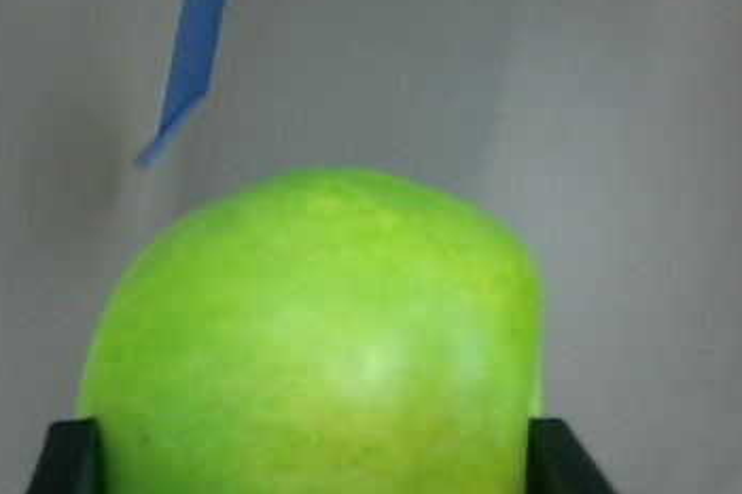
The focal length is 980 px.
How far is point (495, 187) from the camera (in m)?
0.262
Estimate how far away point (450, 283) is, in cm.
14.9
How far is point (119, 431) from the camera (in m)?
0.149
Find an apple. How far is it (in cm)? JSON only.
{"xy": [310, 382], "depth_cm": 13.9}
